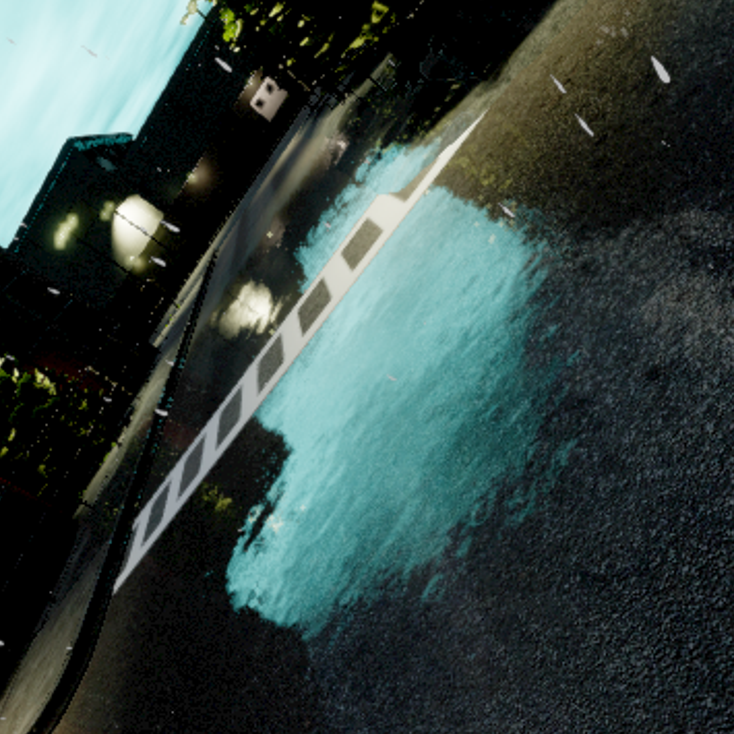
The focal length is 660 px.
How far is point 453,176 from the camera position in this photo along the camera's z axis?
1007 cm

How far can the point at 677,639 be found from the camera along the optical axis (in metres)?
2.97

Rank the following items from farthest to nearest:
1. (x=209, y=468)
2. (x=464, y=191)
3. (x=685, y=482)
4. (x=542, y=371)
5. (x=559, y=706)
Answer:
(x=209, y=468), (x=464, y=191), (x=542, y=371), (x=685, y=482), (x=559, y=706)

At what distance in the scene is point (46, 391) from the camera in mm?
30456

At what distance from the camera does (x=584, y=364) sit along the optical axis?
477 centimetres

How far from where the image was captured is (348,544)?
5.86m

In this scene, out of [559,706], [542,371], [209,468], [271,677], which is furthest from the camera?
[209,468]

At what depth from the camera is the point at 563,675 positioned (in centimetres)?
328

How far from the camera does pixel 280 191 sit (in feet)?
111

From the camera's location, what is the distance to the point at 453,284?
7.60 metres

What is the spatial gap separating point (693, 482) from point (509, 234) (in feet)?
13.7

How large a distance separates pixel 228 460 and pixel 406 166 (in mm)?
6225

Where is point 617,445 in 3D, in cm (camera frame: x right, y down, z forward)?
(141, 48, 403)

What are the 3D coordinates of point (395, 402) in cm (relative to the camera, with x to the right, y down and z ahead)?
(26, 39, 693)

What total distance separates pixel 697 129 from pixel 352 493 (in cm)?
401

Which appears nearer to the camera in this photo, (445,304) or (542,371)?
(542,371)

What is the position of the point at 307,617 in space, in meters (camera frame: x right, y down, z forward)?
(-0.54, 2.23, 5.64)

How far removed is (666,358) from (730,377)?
0.49 meters

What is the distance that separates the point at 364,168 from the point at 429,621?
44.5ft

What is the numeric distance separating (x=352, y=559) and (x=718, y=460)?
10.2ft

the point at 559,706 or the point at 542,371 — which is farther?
the point at 542,371

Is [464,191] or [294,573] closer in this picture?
[294,573]

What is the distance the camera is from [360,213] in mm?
14030
